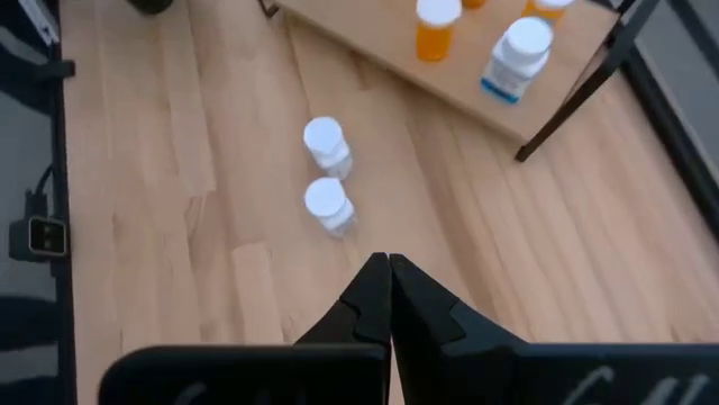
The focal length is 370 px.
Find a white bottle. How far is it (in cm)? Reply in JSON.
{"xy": [520, 52], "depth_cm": 33.1}
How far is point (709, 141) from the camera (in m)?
0.412
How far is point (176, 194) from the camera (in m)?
0.459
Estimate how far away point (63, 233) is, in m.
0.443
